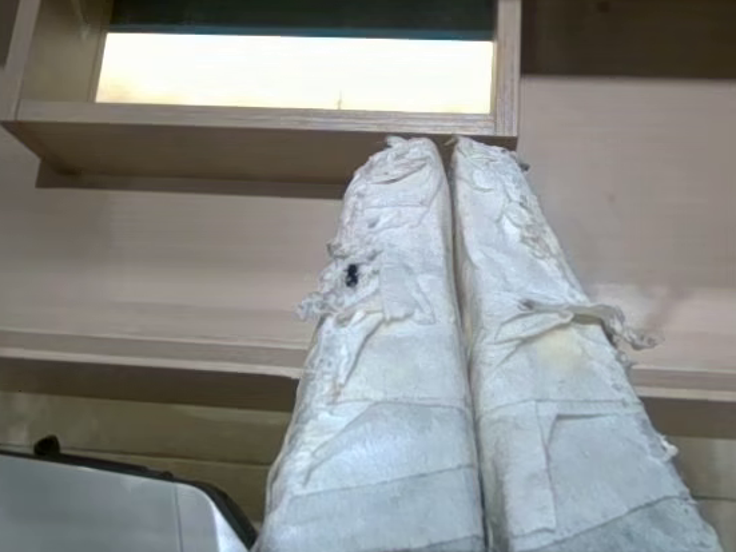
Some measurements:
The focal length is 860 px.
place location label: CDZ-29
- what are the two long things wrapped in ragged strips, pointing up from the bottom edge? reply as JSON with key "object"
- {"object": "gripper fingers"}
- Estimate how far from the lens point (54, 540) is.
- 0.704 meters.
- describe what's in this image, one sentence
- Two gripper fingers covered in frayed wrapping reach up toward light wood furniture with a bright rectangular panel or opening near the top, and part of a pale object with a dark edge shows at the lower left.
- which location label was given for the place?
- CDZ-29
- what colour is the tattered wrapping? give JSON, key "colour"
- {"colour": "white"}
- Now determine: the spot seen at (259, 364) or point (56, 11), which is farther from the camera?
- Point (56, 11).
